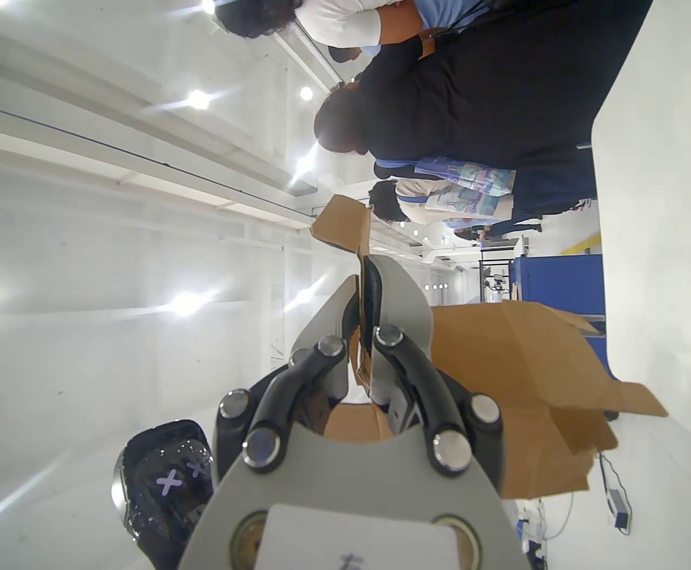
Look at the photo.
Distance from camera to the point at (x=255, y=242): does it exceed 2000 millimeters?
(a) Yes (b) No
(a) Yes
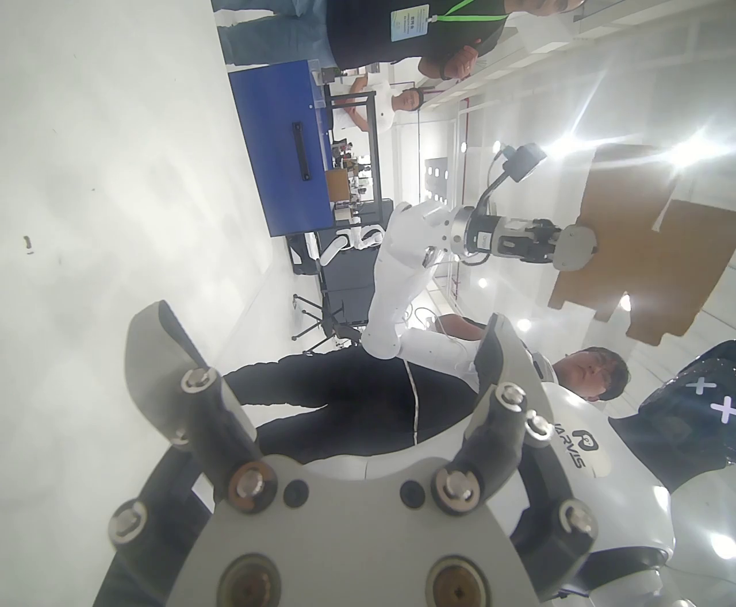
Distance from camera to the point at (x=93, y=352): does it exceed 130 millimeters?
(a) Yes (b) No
(a) Yes
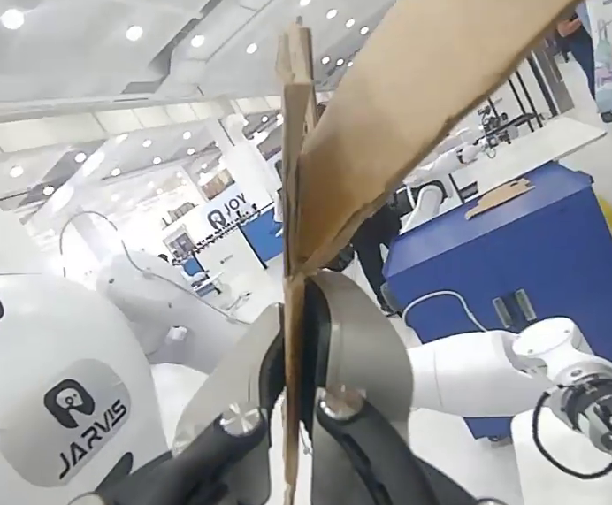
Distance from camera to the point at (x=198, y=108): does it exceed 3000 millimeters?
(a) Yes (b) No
(a) Yes
